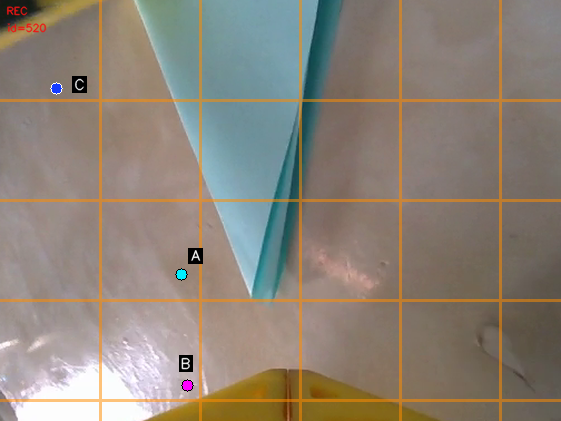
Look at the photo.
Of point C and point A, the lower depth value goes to point A.
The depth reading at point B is 133 mm.
